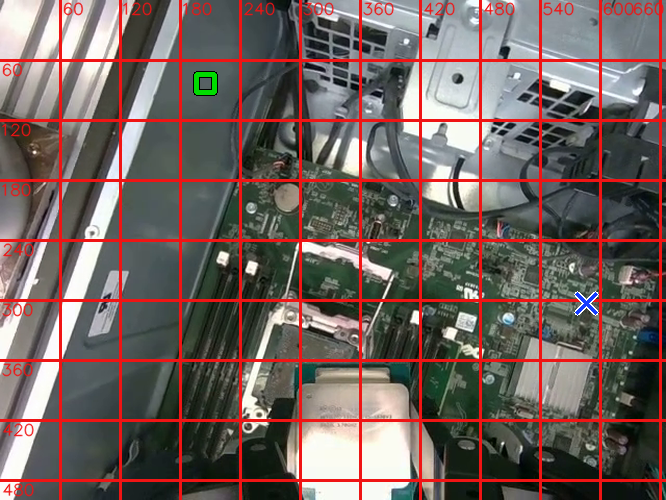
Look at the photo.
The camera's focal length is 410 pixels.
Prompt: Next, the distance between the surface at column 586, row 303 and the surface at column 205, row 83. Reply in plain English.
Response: approx 28.1 centimetres

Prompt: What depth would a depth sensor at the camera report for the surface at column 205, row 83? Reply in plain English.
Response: It's 20.2 centimetres away.

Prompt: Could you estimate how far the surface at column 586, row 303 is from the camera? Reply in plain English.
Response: About 28.6 centimetres from the camera.

